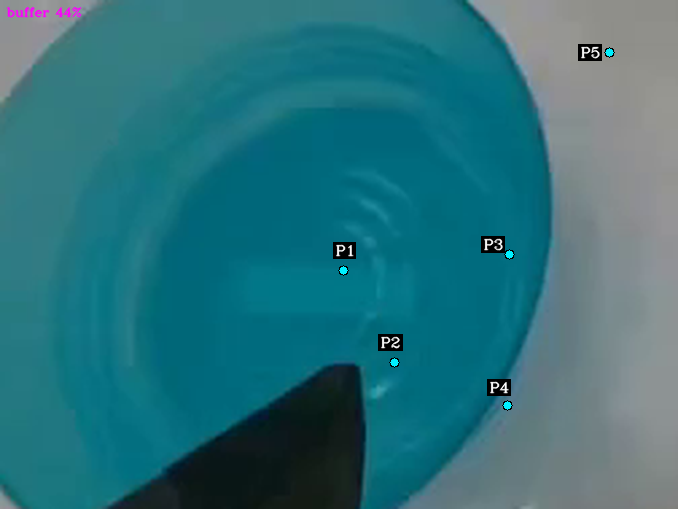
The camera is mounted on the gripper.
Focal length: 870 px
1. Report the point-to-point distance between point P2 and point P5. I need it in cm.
8 cm
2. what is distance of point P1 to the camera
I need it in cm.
18 cm
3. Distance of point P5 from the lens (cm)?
17 cm
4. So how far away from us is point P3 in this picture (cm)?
17 cm
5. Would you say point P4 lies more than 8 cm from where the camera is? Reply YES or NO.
YES
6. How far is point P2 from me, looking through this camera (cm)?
17 cm
